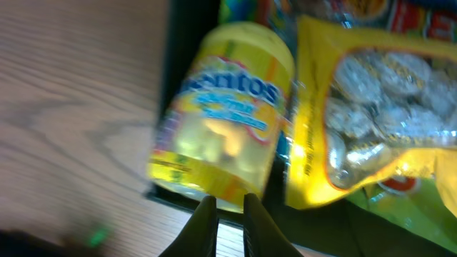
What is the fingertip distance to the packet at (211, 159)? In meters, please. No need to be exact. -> 0.02 m, roughly.
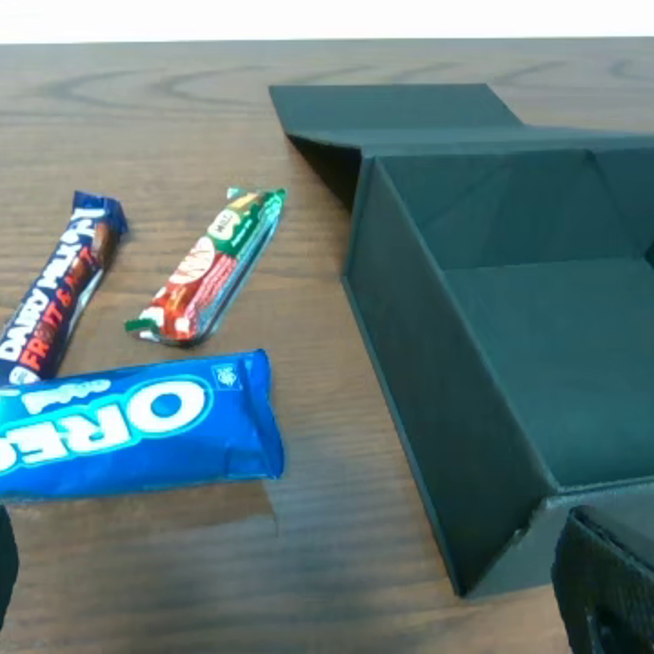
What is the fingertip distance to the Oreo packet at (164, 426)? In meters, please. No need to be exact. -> 0.13 m, roughly.
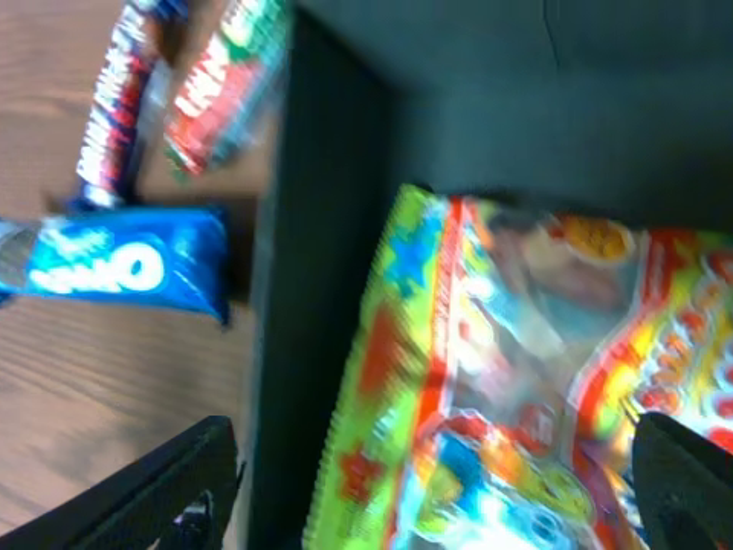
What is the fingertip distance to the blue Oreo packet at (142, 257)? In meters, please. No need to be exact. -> 0.20 m, roughly.
